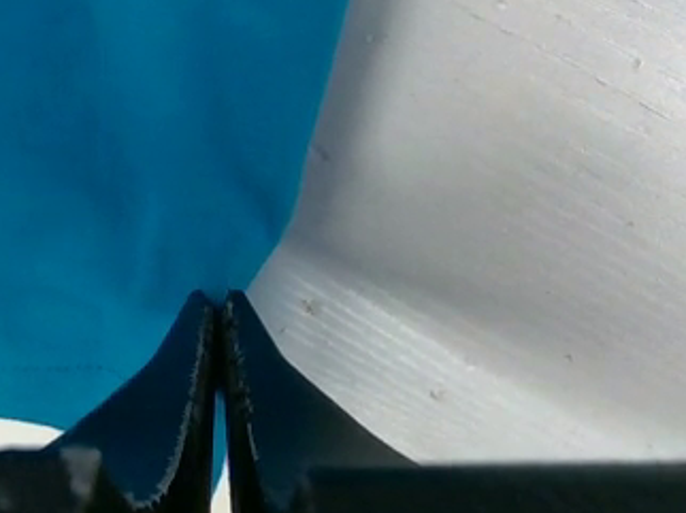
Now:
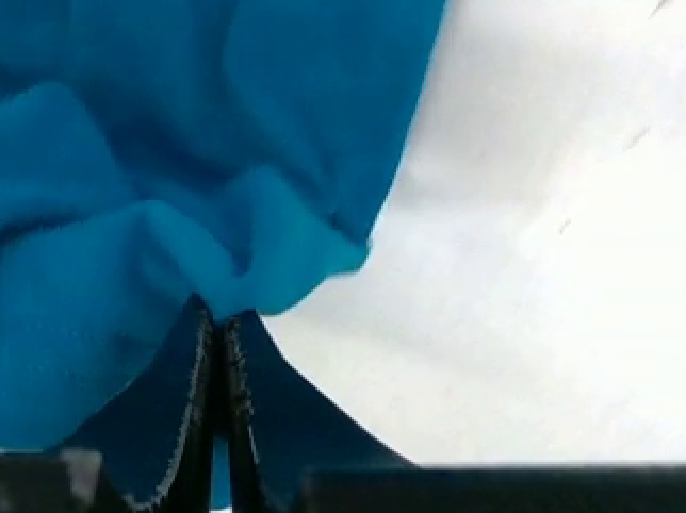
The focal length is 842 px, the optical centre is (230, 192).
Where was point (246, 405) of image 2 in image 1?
on the gripper
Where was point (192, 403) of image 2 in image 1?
on the gripper
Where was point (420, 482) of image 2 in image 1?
on the gripper
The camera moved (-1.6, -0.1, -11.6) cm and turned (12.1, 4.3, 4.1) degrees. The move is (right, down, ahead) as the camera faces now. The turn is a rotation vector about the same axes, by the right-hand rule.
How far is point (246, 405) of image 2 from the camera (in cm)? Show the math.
In image 1: it moves with the camera, so can't triangulate
Depth ≈ 9.6 cm
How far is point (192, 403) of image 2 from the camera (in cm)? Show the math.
In image 1: it moves with the camera, so can't triangulate
Depth ≈ 9.6 cm
